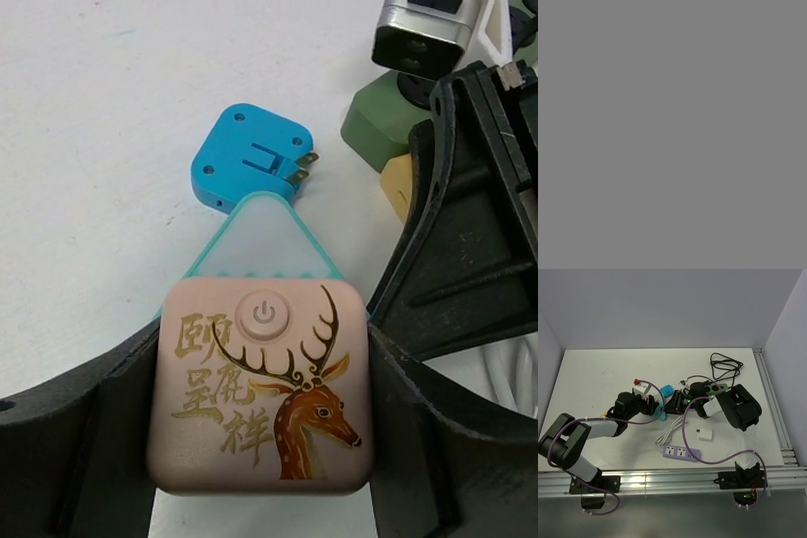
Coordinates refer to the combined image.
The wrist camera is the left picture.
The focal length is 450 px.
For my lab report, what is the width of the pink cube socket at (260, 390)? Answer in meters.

0.054 meters

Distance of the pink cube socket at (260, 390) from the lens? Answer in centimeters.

11.3 centimeters

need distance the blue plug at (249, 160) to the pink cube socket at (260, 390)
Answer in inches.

6.4 inches

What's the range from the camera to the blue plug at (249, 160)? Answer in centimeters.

24.7 centimeters

